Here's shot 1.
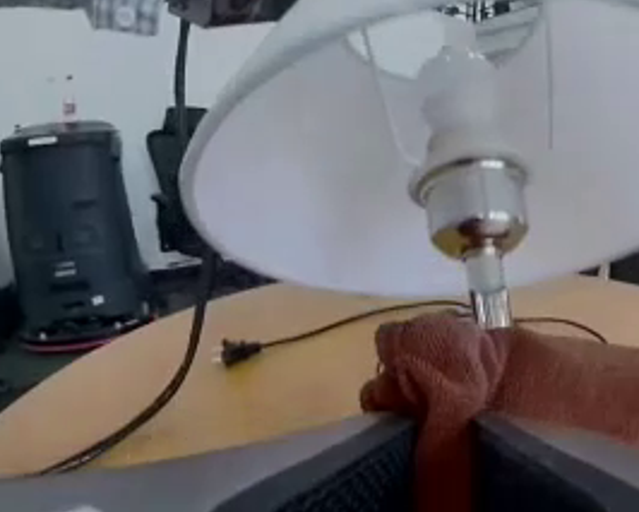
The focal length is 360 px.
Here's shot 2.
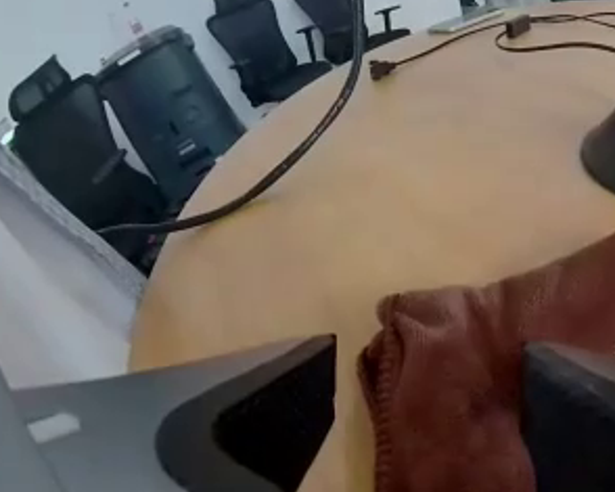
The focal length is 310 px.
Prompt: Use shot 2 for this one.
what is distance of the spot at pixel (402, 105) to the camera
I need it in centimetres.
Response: 29.0 centimetres.

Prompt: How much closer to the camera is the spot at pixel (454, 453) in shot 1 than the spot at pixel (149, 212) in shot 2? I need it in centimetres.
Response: 127.5 centimetres.

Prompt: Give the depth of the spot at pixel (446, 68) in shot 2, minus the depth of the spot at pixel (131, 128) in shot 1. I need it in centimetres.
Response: -170.0 centimetres.

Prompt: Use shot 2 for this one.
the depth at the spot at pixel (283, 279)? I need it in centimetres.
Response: 19.3 centimetres.

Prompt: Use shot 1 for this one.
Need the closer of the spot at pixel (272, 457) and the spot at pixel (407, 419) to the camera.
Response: The spot at pixel (272, 457).

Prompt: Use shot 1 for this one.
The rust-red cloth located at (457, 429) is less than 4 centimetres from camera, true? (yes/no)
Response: No.

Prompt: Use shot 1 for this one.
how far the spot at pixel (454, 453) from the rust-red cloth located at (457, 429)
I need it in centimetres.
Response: 0.7 centimetres.

